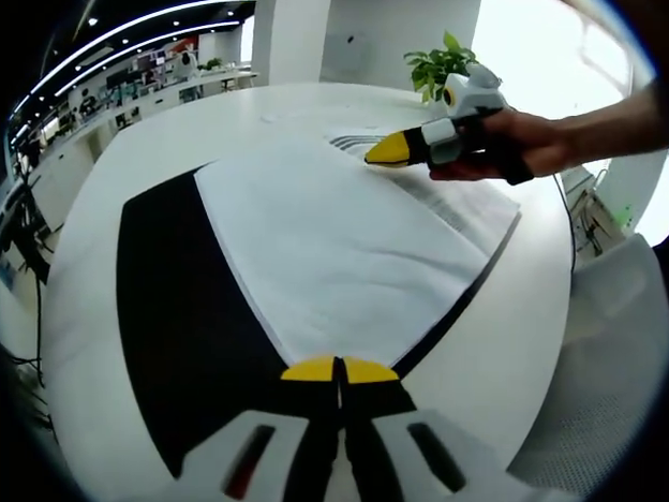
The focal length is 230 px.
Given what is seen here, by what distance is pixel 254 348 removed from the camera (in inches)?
4.71

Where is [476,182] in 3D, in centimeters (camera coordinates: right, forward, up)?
(21.5, 28.2, 10.4)

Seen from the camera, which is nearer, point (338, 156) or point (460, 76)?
point (460, 76)

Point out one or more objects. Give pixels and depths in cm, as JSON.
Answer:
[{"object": "blank page", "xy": [336, 242], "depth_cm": 17.6}]

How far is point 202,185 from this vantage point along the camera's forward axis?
0.726 ft

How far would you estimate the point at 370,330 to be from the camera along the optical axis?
132 mm

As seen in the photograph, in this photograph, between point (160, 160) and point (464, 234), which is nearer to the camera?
point (464, 234)

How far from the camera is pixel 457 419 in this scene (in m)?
0.097

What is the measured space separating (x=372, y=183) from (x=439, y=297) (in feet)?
0.462

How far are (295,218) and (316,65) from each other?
3086 millimetres

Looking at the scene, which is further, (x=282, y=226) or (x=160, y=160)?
(x=160, y=160)

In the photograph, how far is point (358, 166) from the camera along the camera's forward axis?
0.846 feet

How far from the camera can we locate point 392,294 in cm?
14.9

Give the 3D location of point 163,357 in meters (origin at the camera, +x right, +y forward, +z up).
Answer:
(-0.111, 0.102, -0.068)

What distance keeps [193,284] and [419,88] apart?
1.056 m

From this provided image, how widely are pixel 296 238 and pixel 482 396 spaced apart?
0.609ft

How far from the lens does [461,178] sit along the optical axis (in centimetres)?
21.3

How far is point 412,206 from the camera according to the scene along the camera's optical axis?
0.216 m
